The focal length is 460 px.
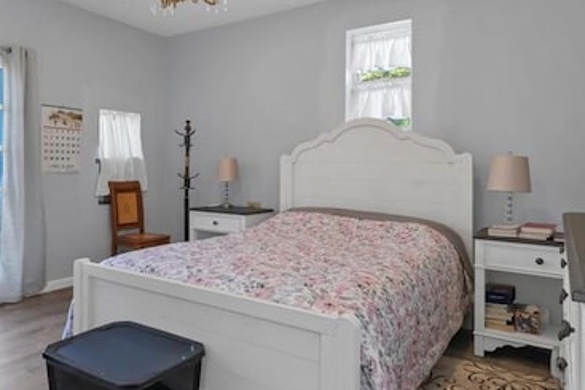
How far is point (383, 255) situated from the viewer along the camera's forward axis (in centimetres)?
251

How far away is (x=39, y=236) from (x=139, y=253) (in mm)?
1808

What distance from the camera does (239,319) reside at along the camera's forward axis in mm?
1786

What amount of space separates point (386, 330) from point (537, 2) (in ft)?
8.56

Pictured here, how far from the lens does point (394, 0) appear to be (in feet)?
12.1

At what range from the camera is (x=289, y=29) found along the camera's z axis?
4.19 metres

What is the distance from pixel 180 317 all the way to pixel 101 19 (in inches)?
137

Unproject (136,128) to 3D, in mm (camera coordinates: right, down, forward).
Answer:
(-1651, -702, 4646)

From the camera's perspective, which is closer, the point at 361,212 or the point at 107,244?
the point at 361,212

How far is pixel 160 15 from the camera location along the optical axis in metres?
4.29

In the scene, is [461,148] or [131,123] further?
[131,123]

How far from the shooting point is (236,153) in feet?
15.0

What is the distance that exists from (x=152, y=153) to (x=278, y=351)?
3659mm

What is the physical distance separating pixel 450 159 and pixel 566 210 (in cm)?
77

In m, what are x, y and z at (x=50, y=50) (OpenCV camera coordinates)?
(-2.13, -1.27, 3.81)

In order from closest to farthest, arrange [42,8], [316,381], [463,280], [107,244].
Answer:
[316,381] < [463,280] < [42,8] < [107,244]

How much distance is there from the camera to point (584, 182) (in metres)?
3.10

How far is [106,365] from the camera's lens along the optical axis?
1.64m

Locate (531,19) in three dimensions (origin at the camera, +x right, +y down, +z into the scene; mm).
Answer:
(1601, -1191, 3227)

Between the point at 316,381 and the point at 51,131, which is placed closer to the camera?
the point at 316,381

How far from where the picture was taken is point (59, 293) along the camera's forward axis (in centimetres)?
386

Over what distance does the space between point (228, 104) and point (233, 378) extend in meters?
3.25

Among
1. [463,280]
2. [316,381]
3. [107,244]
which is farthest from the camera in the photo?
[107,244]
